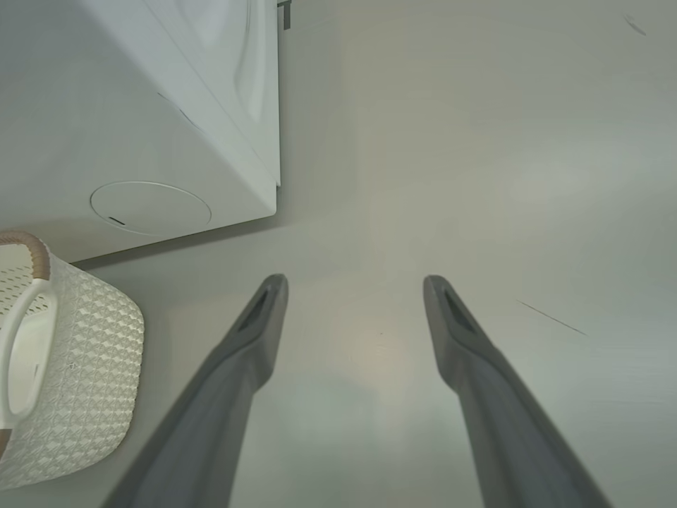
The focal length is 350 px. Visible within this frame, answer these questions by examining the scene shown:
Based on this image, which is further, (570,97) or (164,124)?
(570,97)

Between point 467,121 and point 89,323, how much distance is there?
473 millimetres

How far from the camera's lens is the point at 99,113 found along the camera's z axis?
0.255 meters

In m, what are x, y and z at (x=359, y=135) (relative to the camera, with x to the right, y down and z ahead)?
(0.027, -0.157, 0.475)

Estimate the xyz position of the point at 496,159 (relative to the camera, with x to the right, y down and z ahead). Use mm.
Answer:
(179, -107, 399)

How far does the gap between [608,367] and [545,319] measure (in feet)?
0.197

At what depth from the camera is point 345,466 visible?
0.290 m

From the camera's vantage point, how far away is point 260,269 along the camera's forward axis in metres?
0.417

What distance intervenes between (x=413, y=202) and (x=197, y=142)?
0.232 metres

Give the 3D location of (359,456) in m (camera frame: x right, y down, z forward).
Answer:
(0.018, 0.181, 0.291)

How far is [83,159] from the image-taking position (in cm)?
29.2

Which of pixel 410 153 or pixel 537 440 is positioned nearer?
pixel 537 440

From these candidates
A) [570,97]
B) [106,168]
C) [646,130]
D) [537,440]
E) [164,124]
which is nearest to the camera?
[537,440]

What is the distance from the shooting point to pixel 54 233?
1.266 feet

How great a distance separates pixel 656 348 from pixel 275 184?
0.406m

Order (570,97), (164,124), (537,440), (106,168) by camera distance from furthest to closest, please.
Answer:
(570,97) > (106,168) > (164,124) > (537,440)

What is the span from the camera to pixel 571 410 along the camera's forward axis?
0.266 metres

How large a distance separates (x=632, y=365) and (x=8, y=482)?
51.2cm

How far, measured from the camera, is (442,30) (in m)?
0.527

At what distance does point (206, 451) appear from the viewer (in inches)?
2.38

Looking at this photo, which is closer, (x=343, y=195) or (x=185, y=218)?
(x=185, y=218)

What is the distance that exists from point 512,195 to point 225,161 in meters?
0.293

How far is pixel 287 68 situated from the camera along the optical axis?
590 mm
